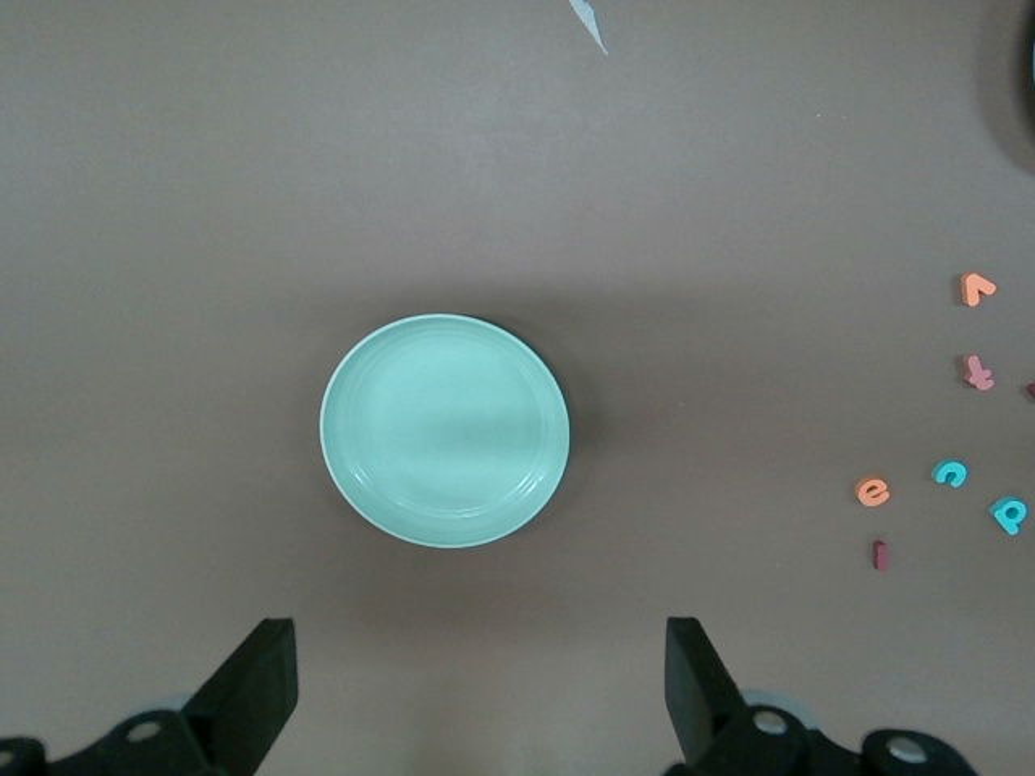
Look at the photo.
### How wide does the green plate at 443,416 measure? No need to be exact.
20 centimetres

### what is distance of the green plate at 443,416 to the camera
No need to be exact.
51 centimetres

